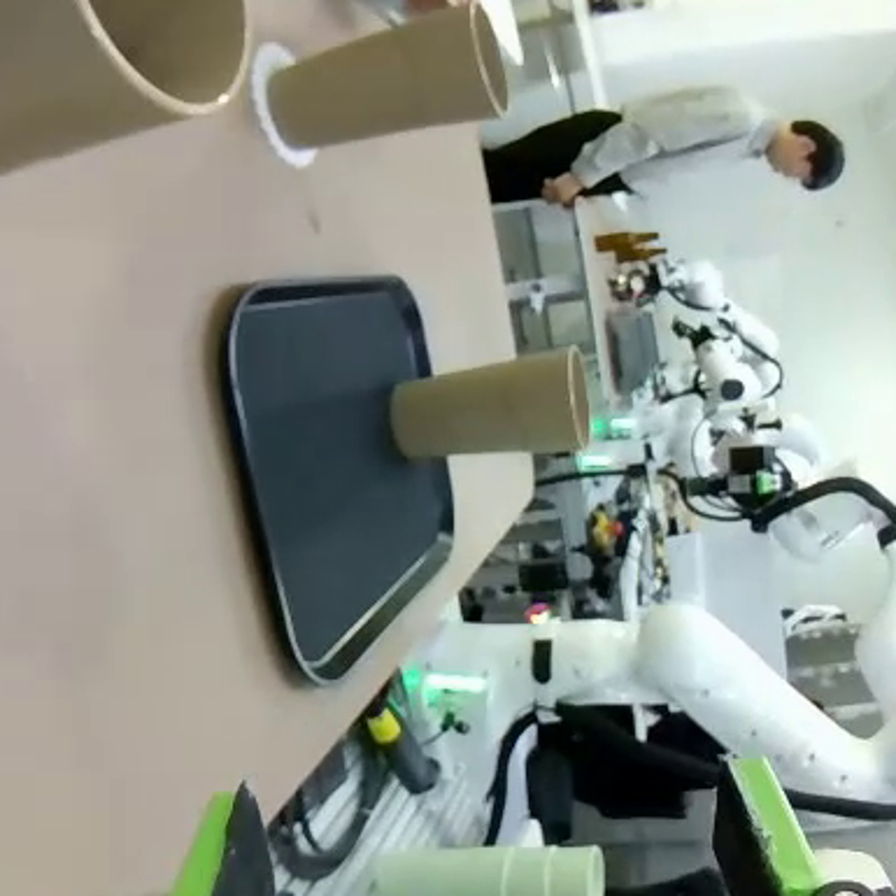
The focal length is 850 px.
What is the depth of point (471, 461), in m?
0.927
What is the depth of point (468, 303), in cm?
97.5
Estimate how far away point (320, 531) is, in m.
0.574
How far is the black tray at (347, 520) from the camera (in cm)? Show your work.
Real size ≈ 26.2 cm
Edge pixels: (310, 282), (372, 642)
Apparent size = √((372 − 310)² + (642 − 282)²) = 365 px
Distance = focal length × real size / apparent size = 850 × 26.2 / 365 = 61.0 cm
